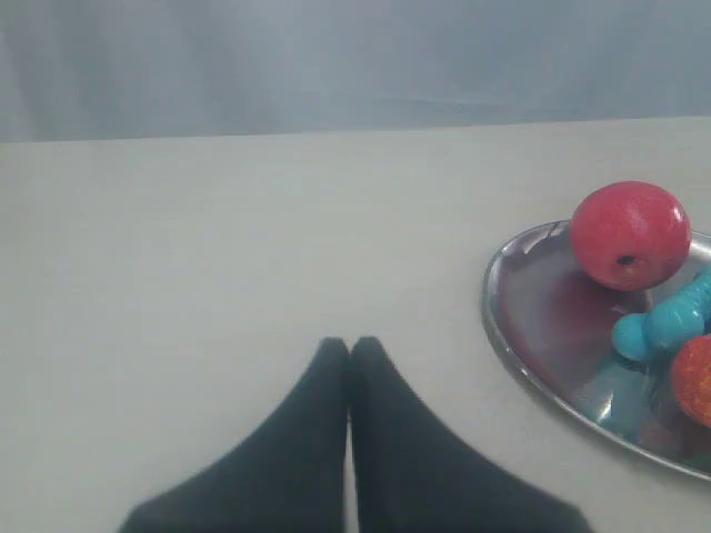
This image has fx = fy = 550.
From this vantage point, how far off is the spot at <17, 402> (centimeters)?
31.9 centimeters.
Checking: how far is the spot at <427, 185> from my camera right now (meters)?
0.550 meters.
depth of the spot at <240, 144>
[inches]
24.7 inches.
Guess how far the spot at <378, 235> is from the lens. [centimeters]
46.7 centimeters.
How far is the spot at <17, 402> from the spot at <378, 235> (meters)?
0.279 meters.
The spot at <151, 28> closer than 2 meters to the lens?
Yes.
